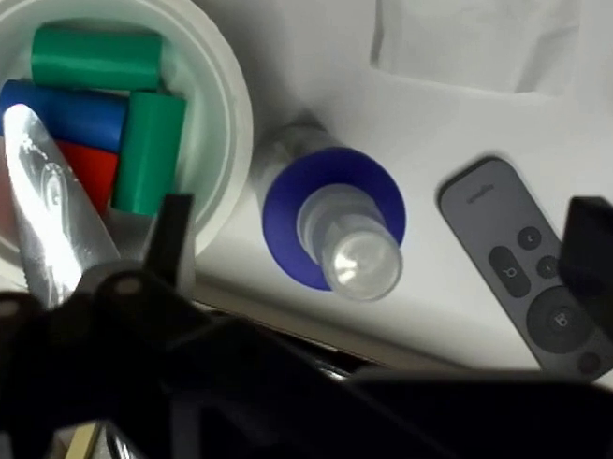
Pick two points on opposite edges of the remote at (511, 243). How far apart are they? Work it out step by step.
True size: about 14.2 cm
Edge pixels: (463, 170), (598, 376)
Size in pixels = sqrt((598 - 463)^2 + (376 - 170)^2) = 246 px
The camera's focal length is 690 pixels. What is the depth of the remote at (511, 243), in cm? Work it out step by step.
Depth = focal length * true size / size in pixels = 690 * 14.2 / 246 = 39.8 cm
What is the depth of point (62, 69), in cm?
33.3
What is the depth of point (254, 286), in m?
0.380
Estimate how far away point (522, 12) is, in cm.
36.9
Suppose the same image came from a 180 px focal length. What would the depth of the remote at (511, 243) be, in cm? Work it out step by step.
Depth = focal length * true size / size in pixels = 180 * 14.2 / 246 = 10.4 cm
